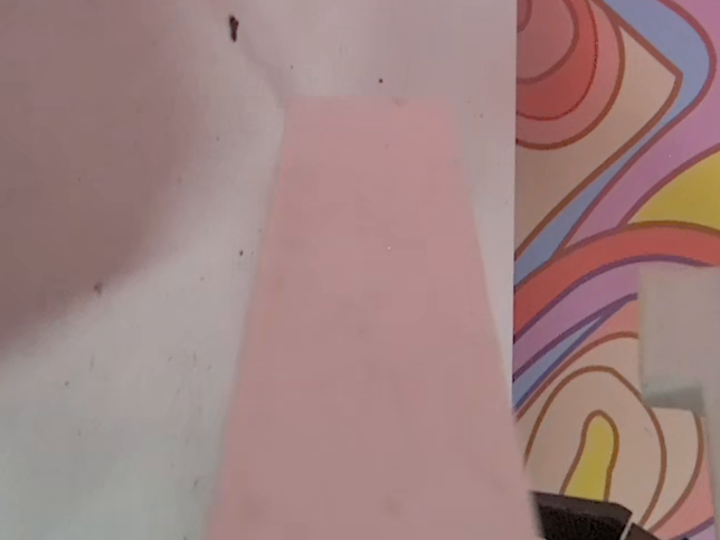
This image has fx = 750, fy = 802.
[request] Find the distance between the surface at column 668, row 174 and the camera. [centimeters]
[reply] roughly 48.6 centimeters
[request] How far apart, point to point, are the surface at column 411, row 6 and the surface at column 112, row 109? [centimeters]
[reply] roughly 17.0 centimeters
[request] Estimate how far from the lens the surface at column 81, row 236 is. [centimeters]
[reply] roughly 13.8 centimeters
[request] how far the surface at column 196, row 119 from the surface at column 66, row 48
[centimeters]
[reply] roughly 3.9 centimeters
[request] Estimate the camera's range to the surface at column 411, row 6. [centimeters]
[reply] roughly 28.4 centimeters
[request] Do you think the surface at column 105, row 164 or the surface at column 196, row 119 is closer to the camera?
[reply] the surface at column 105, row 164
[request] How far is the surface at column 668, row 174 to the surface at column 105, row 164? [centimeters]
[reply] roughly 42.7 centimeters
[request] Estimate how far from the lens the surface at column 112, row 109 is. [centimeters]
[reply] roughly 14.2 centimeters
